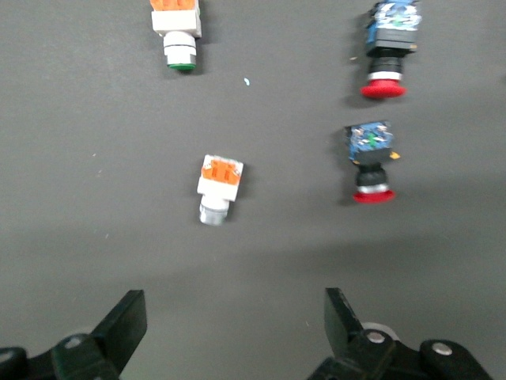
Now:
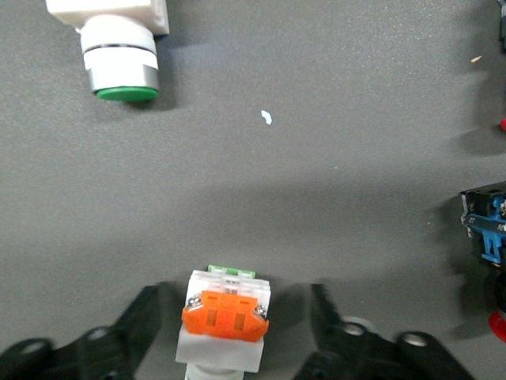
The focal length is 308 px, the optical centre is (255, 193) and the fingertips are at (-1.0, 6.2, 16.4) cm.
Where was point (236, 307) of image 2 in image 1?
[225, 168]
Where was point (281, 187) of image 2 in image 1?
[251, 118]
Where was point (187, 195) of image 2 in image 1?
[206, 119]
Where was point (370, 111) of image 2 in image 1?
[299, 82]
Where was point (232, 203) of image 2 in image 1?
[227, 124]
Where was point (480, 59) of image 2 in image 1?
[356, 58]
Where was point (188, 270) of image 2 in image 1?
[204, 154]
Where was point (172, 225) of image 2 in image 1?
[198, 133]
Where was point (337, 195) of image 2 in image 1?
[280, 124]
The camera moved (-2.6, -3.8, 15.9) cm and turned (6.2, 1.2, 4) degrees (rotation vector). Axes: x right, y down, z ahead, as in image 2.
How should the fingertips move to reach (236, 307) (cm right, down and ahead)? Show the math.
In image 1: (225, 168)
Lens distortion: small
Without the rotation = (225, 168) rotated by (-6.2, -1.2, -4) degrees = (218, 204)
Disparity in y = 204 - 307 = -103 px
Pixels from centre = 204 - 193 = 11 px
Depth = (focal length · move down - pixels from centre · move ahead) / disparity = (308 · (-3.8) - 11 · 15.9) / (-103) = (-1170.4 - 174.9) / (-103) = -1345.3 / (-103) = 13.1 cm
Right of the camera = (x - centre x) · depth / focal length = (236 - 255) · 13.1 / 308 = -0.8 cm
Down from the camera = (y - centre y) · depth / focal length = (307 - 193) · 13.1 / 308 = 4.8 cm
From the fingertips = (right, down, depth) - fingertips = (-0.8, 4.8, 13.1) - (-1.0, 6.2, 16.4) = (0.2, -1.4, -3.3) cm
Would closing now pinch that exact spot? maybe
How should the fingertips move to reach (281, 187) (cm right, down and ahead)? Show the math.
In image 1: (251, 118)
Lens distortion: small
Without the rotation = (251, 118) rotated by (-6.2, -1.2, -4) degrees = (241, 153)
Disparity in x = 241 - 281 = -40 px
Pixels from centre = 241 - 255 = -14 px
Depth = (focal length · move right - pixels from centre · move ahead) / disparity = (308 · (-2.6) - (-14) · 15.9) / (-40) = (-800.8 - (-222.6)) / (-40) = -578.2 / (-40) = 14.5 cm
Right of the camera = (x - centre x) · depth / focal length = (281 - 255) · 14.5 / 308 = 1.2 cm
Down from the camera = (y - centre y) · depth / focal length = (187 - 193) · 14.5 / 308 = -0.3 cm
From the fingertips = (right, down, depth) - fingertips = (1.2, -0.3, 14.5) - (-1.0, 6.2, 16.4) = (2.2, -6.5, -1.9) cm
Would closing now pinch that exact spot? no
